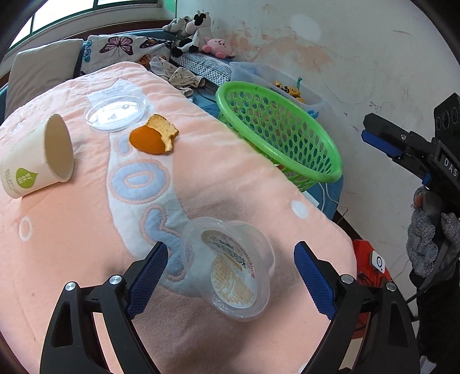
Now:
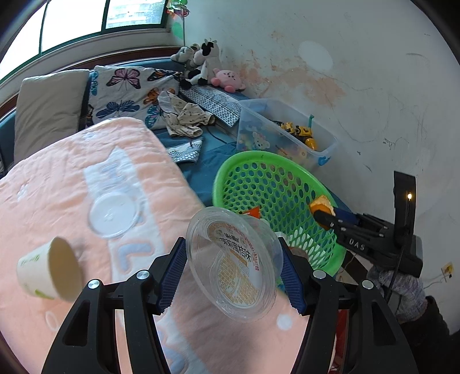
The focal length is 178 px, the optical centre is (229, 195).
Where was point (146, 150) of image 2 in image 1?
[149, 78]
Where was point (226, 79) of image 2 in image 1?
[216, 46]
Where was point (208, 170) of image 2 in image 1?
hidden
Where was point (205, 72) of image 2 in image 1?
[196, 40]
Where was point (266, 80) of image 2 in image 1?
[256, 48]
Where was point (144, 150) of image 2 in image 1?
[147, 78]
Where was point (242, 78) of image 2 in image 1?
[232, 46]
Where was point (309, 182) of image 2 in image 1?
[301, 116]
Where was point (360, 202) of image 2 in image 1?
[348, 162]
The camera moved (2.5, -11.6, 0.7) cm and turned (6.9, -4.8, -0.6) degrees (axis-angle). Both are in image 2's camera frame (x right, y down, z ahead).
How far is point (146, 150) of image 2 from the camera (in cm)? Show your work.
Same point in image 1: (149, 78)
Lens distortion: too large to triangulate
Depth by eye ≈ 30.3 cm
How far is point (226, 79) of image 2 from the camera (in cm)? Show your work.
Same point in image 1: (216, 46)
Lens distortion: too large to triangulate
Depth by eye ≈ 90.6 cm
